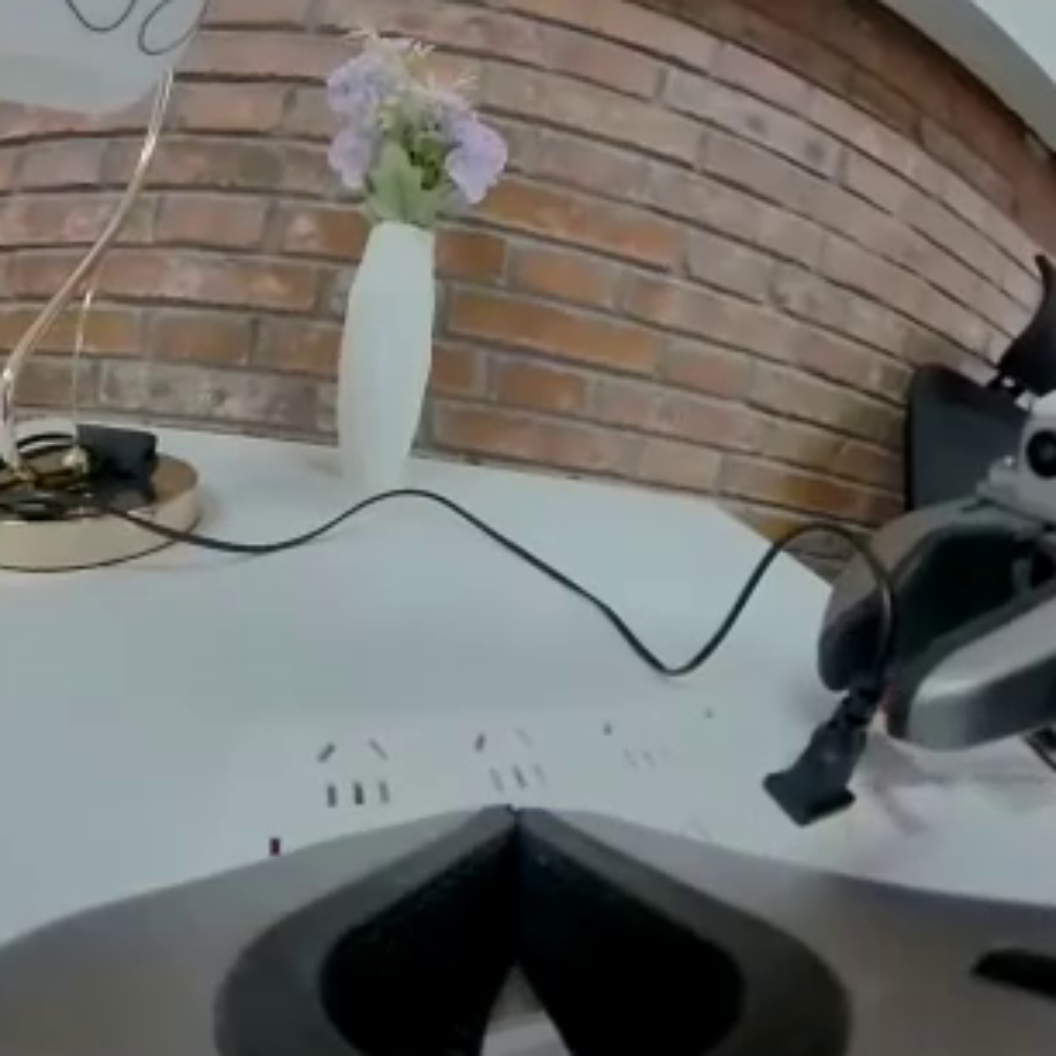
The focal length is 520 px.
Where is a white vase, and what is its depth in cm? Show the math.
Location: (391, 343)
Edges: (339, 352), (428, 362)
Apparent size = √((428 - 339)² + (362 - 352)²) = 90 px
True size ≈ 7.2 cm
Distance from the camera = focal length × true size / apparent size = 520 × 7.2 / 90 = 41.6 cm
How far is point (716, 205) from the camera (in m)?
0.497
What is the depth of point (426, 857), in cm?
8.6
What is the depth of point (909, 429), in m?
0.537
